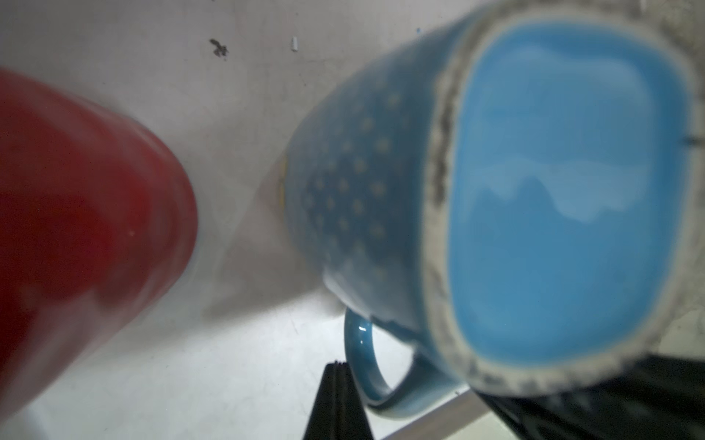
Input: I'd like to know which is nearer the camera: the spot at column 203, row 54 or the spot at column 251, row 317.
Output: the spot at column 203, row 54
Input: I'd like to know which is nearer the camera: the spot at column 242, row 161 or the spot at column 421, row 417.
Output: the spot at column 242, row 161
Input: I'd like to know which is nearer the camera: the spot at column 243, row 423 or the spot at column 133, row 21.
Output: the spot at column 133, row 21
